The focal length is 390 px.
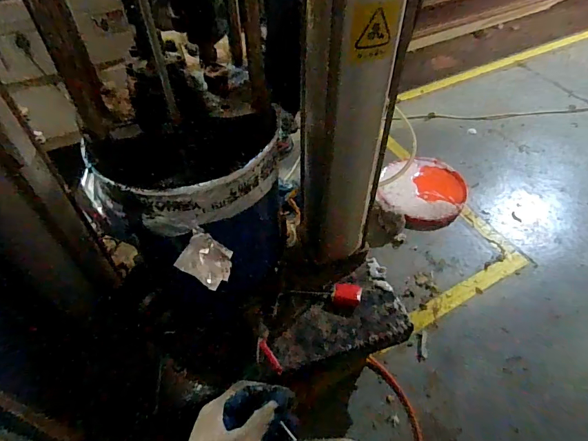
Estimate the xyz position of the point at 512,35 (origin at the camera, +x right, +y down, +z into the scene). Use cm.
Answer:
(109.3, -92.6, 195.7)

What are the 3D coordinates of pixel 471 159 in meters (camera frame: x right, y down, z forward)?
(0.649, -0.222, 1.427)

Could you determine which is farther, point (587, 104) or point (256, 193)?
point (587, 104)

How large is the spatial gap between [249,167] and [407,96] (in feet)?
4.454

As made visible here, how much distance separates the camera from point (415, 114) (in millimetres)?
1613

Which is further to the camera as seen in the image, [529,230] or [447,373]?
[529,230]

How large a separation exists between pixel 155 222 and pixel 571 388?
99.4cm

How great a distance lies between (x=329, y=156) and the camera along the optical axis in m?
0.657

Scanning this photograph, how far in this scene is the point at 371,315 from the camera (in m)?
0.823

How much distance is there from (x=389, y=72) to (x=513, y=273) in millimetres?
798

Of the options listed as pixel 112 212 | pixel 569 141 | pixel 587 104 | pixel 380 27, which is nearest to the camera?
pixel 380 27

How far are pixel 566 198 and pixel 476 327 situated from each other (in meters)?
0.613

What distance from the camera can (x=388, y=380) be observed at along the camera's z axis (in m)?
0.916

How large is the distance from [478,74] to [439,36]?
0.274 meters

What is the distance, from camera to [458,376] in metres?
0.931

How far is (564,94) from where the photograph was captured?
1.681 m

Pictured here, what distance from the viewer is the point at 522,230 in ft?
3.933

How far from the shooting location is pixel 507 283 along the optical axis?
1.080 m

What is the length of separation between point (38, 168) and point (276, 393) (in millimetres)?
442

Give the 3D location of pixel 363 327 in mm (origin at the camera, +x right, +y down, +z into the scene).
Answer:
(144, 222, 808)

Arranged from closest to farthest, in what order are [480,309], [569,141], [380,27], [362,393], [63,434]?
[380,27], [63,434], [362,393], [480,309], [569,141]

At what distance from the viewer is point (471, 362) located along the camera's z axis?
95.3 centimetres

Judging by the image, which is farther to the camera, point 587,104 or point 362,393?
point 587,104
